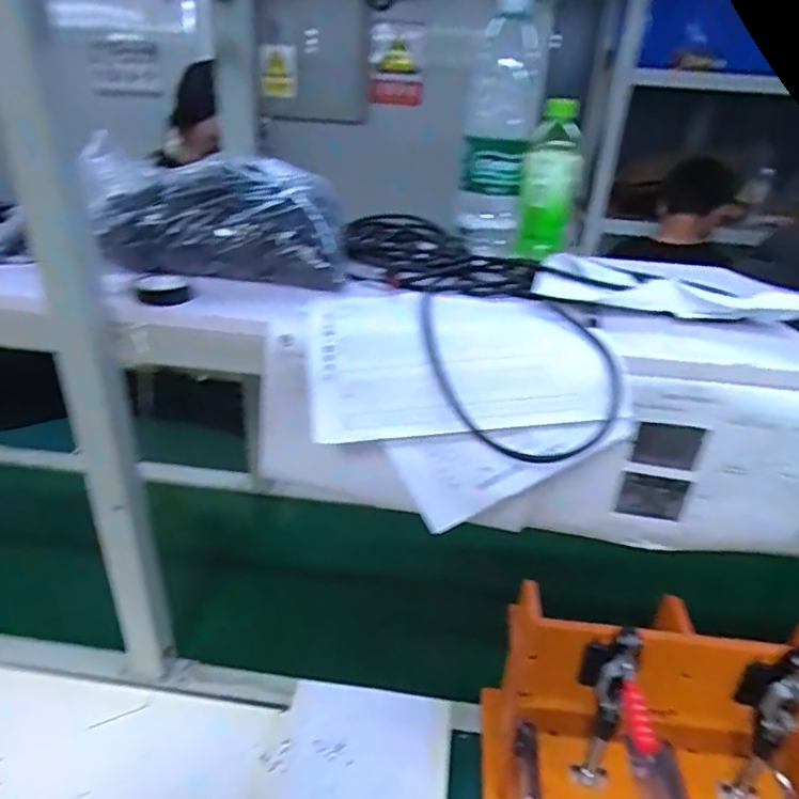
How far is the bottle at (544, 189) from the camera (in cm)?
78.5
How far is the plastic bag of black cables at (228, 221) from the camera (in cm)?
74.9
